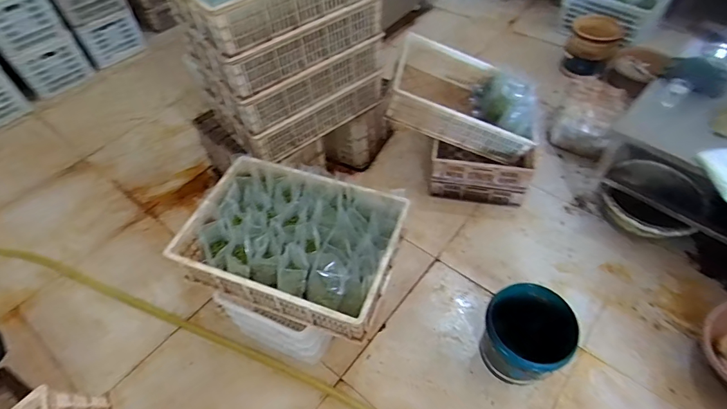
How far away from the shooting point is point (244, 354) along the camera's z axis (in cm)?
142.8

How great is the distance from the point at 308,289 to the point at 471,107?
1284 mm

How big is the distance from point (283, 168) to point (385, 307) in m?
0.634

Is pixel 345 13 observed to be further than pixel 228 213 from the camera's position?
Yes

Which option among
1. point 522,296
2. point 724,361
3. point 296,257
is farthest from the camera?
point 724,361

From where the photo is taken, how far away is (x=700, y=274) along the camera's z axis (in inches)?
70.16

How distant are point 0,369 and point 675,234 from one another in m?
2.611

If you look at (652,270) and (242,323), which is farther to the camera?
(652,270)

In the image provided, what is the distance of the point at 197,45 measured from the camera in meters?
1.391

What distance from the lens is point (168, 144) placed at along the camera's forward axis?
2068 millimetres

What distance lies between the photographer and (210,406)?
4.277ft

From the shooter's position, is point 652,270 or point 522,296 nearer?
point 522,296

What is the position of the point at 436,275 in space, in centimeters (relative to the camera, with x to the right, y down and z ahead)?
(29.0, 28.2, 161.6)

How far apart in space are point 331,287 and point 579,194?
1403mm

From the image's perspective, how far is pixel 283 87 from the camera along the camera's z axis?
4.661 ft

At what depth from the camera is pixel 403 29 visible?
8.379 feet

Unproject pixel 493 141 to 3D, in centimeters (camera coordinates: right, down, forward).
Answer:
(53.1, -25.7, 166.9)

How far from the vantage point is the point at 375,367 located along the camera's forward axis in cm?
140.4

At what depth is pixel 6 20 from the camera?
82.56 inches

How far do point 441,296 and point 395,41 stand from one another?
1.744 m

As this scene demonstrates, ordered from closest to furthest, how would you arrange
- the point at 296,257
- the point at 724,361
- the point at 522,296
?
the point at 296,257 < the point at 522,296 < the point at 724,361

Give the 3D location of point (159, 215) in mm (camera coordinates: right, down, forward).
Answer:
(-929, 51, 1857)

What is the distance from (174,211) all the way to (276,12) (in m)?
1.084
